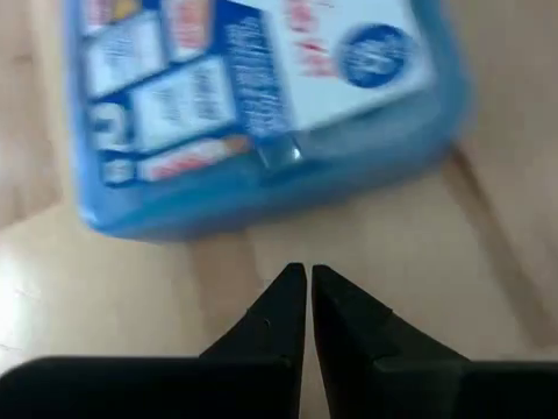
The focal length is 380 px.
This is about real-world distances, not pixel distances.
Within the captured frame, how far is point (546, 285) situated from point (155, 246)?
0.498 ft

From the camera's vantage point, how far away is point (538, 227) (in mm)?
127

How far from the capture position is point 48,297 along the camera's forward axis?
181mm

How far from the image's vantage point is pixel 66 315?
0.176m

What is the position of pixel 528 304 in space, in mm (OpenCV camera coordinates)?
(82, 31, 124)

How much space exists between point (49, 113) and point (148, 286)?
0.118m

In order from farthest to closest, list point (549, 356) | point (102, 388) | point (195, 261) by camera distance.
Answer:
point (195, 261) > point (549, 356) > point (102, 388)

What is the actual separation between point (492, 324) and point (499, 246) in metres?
0.026

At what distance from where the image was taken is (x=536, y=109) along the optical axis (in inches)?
5.32

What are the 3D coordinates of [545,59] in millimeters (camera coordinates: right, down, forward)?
(98, -55, 137)

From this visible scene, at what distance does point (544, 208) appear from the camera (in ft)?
0.420

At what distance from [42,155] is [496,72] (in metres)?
0.219

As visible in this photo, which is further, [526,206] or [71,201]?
[71,201]

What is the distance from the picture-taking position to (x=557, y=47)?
0.137m

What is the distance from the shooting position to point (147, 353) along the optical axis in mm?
159

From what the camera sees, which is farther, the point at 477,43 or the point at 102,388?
the point at 477,43

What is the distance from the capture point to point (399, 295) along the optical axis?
0.445ft

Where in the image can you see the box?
(249, 105)
